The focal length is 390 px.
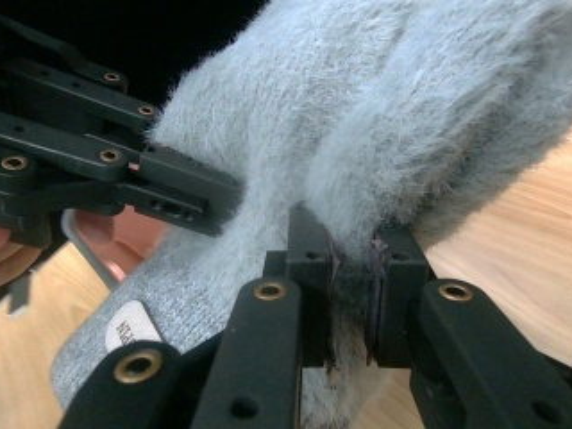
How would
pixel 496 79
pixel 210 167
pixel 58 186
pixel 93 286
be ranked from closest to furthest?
pixel 496 79 → pixel 58 186 → pixel 210 167 → pixel 93 286

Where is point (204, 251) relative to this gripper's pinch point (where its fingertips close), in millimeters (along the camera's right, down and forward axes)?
(-41, 4, 23)

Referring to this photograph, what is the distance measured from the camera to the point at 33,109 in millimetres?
132

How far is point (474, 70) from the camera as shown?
7.2 centimetres

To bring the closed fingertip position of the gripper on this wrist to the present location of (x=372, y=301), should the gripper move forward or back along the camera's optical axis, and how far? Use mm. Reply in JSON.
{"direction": "back", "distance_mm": 31}

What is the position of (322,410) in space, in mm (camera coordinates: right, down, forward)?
(8, 44, 87)

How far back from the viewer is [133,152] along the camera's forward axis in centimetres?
11.5

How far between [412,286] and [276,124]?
0.062 metres

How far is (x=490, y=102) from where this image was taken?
73 mm

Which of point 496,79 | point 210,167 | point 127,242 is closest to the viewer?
point 496,79

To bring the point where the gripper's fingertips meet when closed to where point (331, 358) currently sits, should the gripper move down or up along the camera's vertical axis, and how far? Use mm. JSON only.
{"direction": "down", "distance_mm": 23}

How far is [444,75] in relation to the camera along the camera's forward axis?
2.95 inches

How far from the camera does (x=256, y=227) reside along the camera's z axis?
0.121 m

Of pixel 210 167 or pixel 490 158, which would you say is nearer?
pixel 490 158

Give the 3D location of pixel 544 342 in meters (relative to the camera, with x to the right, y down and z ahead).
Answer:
(0.148, 0.073, 0.215)

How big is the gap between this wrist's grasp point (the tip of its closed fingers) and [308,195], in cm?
1.6

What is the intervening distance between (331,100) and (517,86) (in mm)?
48

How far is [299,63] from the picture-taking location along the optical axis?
0.354ft

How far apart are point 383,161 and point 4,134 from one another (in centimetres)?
9.7

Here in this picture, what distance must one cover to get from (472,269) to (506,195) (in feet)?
0.219

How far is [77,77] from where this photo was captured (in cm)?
13.6

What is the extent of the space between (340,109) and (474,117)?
0.136 ft

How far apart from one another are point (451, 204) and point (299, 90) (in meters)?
0.051

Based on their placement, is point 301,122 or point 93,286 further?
point 93,286

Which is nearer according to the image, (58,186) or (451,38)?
(451,38)

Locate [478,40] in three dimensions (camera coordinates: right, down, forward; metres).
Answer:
(0.036, -0.033, 0.072)

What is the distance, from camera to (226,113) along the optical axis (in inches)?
4.65
